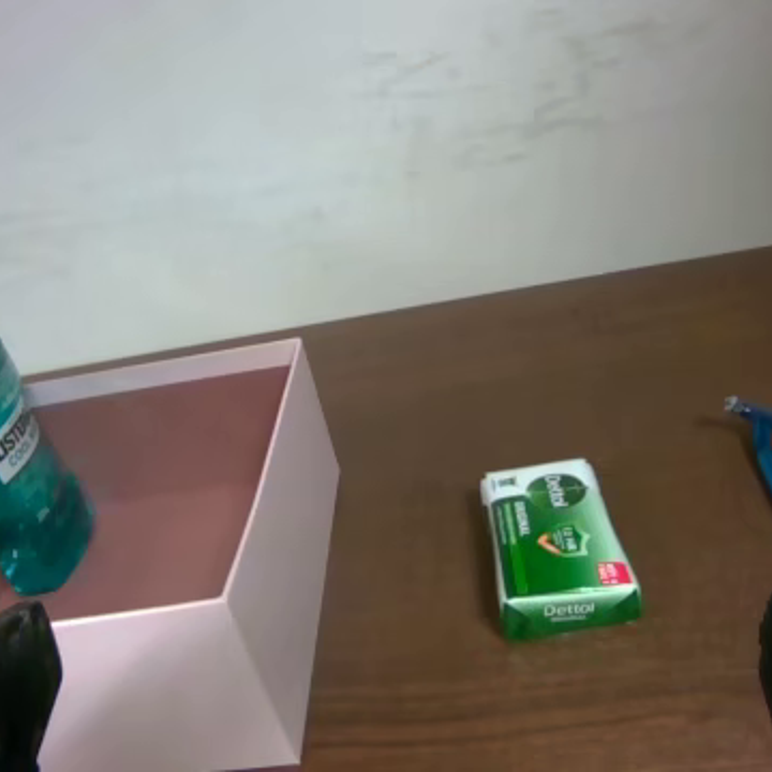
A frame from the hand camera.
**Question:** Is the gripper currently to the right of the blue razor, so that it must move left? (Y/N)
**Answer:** N

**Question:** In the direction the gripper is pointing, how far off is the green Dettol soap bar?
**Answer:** 0.157 metres

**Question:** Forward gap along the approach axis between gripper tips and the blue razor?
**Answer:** 0.262 metres

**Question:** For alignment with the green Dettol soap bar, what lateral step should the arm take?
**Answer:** 0.071 metres right

